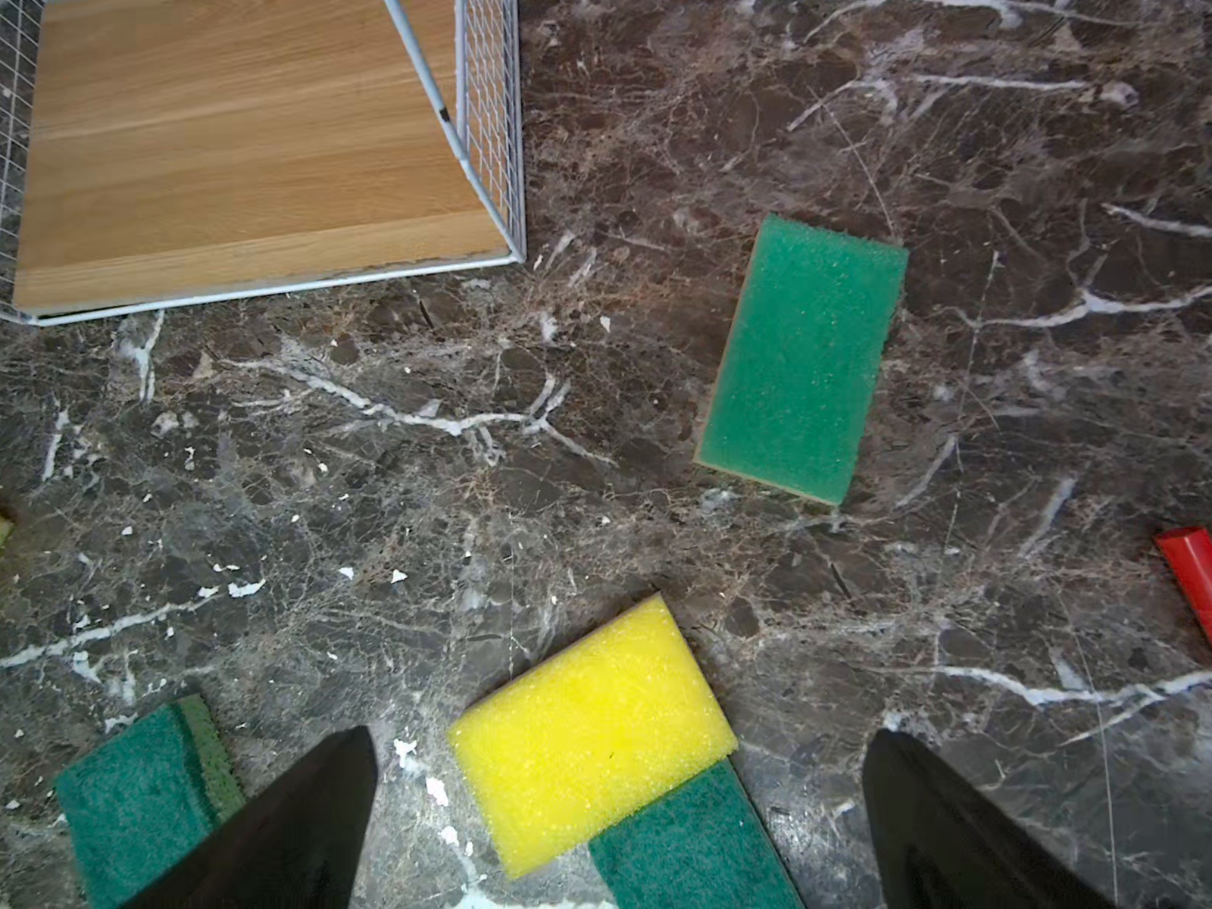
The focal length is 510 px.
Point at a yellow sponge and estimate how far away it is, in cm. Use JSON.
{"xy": [608, 724], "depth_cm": 22.5}
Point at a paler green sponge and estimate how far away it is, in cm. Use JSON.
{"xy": [148, 793], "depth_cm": 24.5}
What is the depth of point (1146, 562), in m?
0.229
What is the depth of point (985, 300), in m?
0.249
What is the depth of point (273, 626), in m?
0.269
